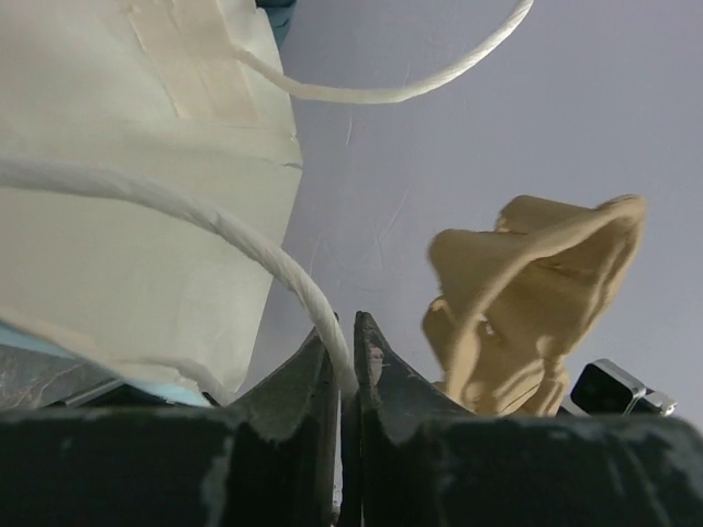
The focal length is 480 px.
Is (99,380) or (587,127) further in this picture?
(587,127)

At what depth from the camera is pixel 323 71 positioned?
2.560 ft

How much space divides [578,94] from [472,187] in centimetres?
20.5

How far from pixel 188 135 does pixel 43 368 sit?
338 mm

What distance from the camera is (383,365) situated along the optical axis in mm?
100

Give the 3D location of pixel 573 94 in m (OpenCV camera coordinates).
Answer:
(0.336, -0.255, 0.715)

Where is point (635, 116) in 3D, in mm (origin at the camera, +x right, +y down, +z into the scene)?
(422, -218, 701)

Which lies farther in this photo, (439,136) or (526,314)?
(439,136)

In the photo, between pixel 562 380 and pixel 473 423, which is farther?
pixel 562 380

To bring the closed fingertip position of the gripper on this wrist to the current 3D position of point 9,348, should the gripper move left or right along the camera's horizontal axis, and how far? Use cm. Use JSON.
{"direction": "left", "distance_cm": 28.7}

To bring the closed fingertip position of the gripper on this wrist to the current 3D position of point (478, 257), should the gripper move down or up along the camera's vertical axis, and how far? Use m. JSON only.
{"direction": "up", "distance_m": 0.021}

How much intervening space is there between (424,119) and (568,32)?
0.245 meters

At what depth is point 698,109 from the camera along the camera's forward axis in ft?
2.247

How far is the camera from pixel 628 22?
694mm

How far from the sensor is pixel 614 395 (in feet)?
1.224

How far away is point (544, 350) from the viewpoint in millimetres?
231

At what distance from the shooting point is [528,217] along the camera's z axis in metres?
0.205

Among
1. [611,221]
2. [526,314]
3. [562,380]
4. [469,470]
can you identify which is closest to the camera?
[469,470]

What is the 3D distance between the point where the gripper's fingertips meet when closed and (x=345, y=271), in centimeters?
64.8

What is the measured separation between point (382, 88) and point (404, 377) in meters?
0.739

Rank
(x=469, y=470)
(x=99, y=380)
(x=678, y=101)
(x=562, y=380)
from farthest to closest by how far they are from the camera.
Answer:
(x=678, y=101)
(x=99, y=380)
(x=562, y=380)
(x=469, y=470)

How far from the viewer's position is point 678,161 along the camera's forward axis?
0.694 meters

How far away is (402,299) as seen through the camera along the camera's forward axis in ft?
2.571

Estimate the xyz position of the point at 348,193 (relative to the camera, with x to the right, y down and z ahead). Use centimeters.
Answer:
(-0.5, -11.5, 78.7)

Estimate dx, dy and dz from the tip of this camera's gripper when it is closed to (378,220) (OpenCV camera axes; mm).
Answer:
(46, -90, 632)

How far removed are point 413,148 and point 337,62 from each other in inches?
7.48

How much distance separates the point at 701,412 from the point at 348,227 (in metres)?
0.610
